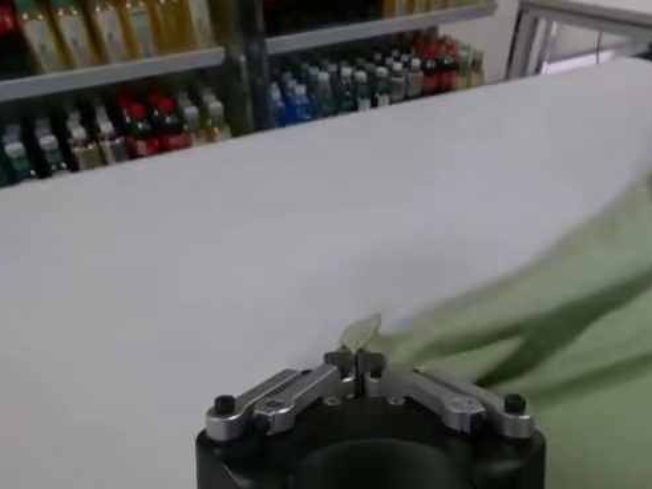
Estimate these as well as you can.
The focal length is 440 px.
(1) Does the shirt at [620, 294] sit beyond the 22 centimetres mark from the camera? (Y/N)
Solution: Y
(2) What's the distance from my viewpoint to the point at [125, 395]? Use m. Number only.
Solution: 0.277
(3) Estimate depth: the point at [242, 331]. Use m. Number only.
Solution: 0.316
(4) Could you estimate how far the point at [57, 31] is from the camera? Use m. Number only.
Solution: 0.985
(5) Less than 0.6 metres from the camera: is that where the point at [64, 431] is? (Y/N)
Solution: Y
